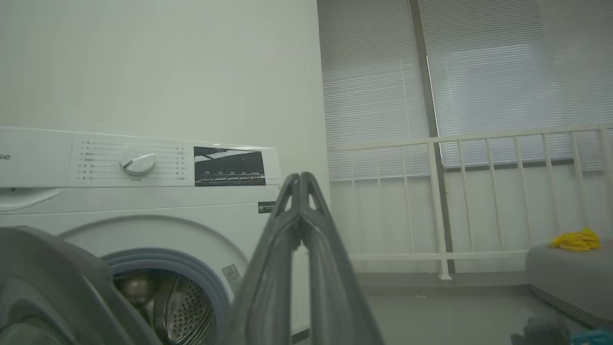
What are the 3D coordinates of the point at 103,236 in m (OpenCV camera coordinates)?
(-0.339, 0.119, 0.385)

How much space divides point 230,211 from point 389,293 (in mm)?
1330

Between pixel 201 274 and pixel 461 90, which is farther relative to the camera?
pixel 461 90

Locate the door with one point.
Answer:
[47, 287]

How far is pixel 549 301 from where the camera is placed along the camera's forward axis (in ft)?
3.73

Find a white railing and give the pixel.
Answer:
(478, 201)

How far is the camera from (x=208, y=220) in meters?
0.47

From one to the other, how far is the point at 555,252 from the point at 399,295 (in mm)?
829

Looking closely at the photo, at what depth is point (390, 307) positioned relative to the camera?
4.287 feet

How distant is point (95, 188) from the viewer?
1.247 ft

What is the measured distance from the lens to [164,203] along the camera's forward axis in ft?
1.41

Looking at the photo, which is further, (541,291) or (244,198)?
(541,291)

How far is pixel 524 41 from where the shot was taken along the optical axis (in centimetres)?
133.2

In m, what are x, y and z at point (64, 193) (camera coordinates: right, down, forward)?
(-0.381, 0.045, 0.358)

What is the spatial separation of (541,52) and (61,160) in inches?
84.79

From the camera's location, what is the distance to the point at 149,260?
41.3cm

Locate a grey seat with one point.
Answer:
(565, 283)

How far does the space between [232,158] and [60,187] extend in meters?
0.28

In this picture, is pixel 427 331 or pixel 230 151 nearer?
pixel 230 151

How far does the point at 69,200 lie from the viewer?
0.36m
